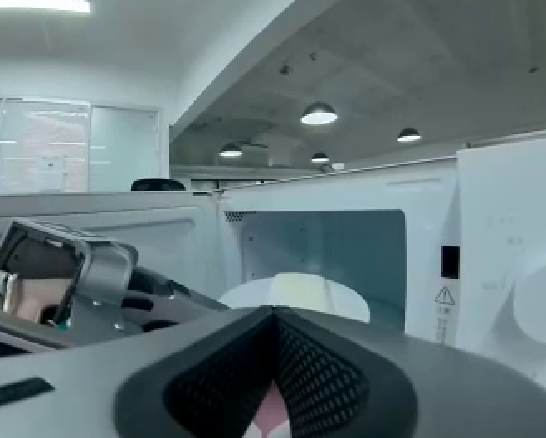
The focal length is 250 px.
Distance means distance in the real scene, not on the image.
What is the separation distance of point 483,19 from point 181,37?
4049 millimetres

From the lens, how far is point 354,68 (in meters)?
3.430

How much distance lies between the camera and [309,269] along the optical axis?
0.531 meters

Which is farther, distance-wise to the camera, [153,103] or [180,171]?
[180,171]

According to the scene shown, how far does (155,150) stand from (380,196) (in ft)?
11.524

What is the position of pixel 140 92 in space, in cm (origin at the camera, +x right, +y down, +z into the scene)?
(-182.3, -168.5, 290.3)

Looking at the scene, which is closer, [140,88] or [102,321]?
[102,321]

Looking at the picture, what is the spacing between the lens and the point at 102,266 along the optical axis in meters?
0.130

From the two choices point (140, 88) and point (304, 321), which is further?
point (140, 88)

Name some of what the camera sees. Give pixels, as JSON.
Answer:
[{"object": "plate", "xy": [341, 306]}]

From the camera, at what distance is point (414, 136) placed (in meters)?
4.666

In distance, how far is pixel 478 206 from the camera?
10.5 cm

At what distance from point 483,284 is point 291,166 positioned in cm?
631.7

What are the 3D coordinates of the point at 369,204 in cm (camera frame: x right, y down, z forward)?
(7.6, -1.0, 19.0)

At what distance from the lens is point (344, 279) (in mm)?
525

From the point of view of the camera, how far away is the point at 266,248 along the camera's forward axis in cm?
45.9

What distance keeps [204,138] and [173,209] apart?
17.712 ft

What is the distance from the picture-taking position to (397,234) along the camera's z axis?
0.429 meters
